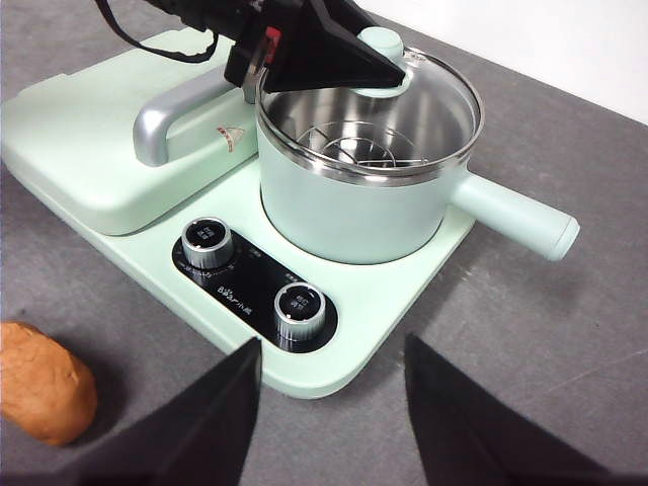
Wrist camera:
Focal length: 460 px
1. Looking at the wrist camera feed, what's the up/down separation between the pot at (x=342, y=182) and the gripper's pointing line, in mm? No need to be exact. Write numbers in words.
Up five millimetres
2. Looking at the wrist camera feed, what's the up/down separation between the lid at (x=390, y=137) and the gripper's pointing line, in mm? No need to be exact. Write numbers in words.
Up seventeen millimetres
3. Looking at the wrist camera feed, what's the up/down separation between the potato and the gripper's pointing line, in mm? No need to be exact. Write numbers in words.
Down one hundred ten millimetres
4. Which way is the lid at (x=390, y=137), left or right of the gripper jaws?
Right
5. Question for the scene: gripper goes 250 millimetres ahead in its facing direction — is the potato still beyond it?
No
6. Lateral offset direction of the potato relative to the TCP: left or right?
Left
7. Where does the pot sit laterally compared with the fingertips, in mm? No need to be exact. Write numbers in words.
Right six millimetres
